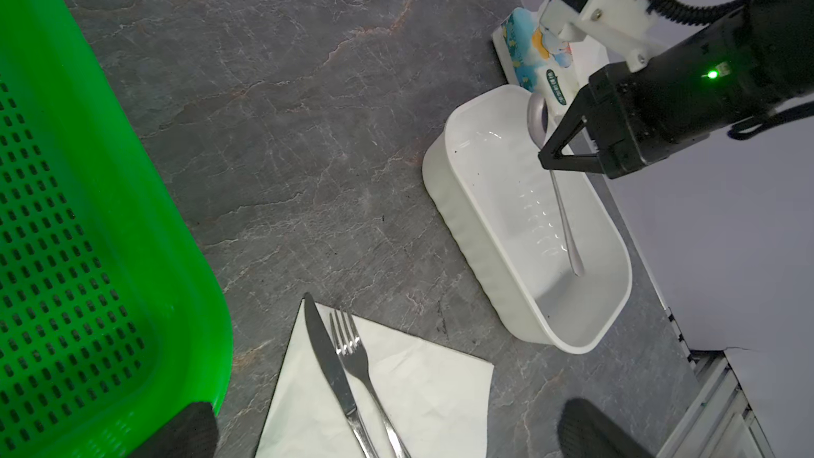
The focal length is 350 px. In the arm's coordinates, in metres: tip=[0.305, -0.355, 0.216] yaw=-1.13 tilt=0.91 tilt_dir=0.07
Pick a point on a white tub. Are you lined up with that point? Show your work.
White tub: pixel (487, 182)
Going straight down, the gripper lands at: (263, 387)
Error right in the image: about 0.231 m
Error up in the image: about 0.199 m
Image right, in the arm's axes = (cos(yaw), sin(yaw)) = (cos(-1.13), sin(-1.13)) = (0.427, -0.904)
Image up, in the arm's axes = (-sin(yaw), cos(yaw)) = (0.904, 0.427)
Move = error right * image right + error up * image up = 0.231 * (0.427, -0.904) + 0.199 * (0.904, 0.427) = (0.279, -0.124) m
New position = tip + move = (0.305, -0.355) + (0.279, -0.124) = (0.584, -0.479) m
Length of the move = sqrt(0.279^2 + (-0.124)^2) = 0.305 m
Lined up (within 0.02 m)? 0.305 >= 0.02, so no
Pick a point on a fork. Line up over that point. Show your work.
Fork: pixel (348, 341)
Going straight down, the gripper lands at: (263, 387)
Error right in the image: about 0.065 m
Error up in the image: about 0.031 m
Image right, in the arm's axes = (cos(yaw), sin(yaw)) = (cos(-1.13), sin(-1.13)) = (0.427, -0.904)
Image up, in the arm's axes = (-sin(yaw), cos(yaw)) = (0.904, 0.427)
Move = error right * image right + error up * image up = 0.065 * (0.427, -0.904) + 0.031 * (0.904, 0.427) = (0.056, -0.046) m
New position = tip + move = (0.305, -0.355) + (0.056, -0.046) = (0.361, -0.401) m
Length of the move = sqrt(0.056^2 + (-0.046)^2) = 0.072 m
Lined up before the move (within 0.02 m)? 0.072 >= 0.02, so no
